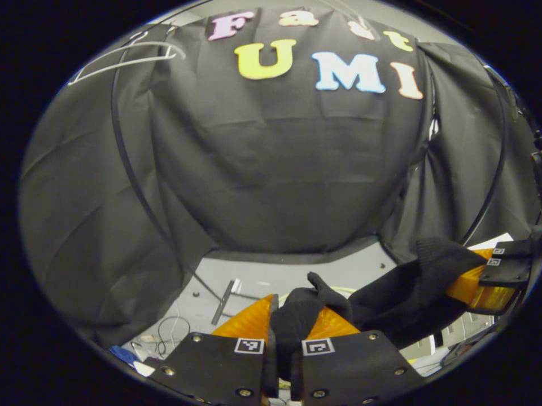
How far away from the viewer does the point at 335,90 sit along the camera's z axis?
0.69 meters

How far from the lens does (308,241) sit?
104.5 centimetres

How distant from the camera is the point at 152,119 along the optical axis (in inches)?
29.61

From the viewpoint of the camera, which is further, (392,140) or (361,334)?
(392,140)

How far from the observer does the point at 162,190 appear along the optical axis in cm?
88.6

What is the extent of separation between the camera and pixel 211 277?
954 millimetres

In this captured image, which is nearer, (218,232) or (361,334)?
(361,334)

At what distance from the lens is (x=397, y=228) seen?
91.6 centimetres

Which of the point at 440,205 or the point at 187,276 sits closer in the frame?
the point at 440,205

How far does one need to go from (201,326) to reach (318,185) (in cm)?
104.2

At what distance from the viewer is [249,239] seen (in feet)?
3.58

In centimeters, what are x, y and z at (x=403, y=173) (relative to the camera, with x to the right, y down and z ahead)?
(77.9, -20.5, 84.2)

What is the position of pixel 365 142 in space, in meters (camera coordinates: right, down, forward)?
(0.476, -0.354, 0.784)

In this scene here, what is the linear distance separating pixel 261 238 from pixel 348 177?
63.3cm

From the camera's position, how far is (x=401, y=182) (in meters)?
0.88

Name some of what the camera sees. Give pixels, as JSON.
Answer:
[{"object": "black knit garment", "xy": [404, 287]}]

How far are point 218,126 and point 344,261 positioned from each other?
1.08 meters

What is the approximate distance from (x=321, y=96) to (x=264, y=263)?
42.63 inches
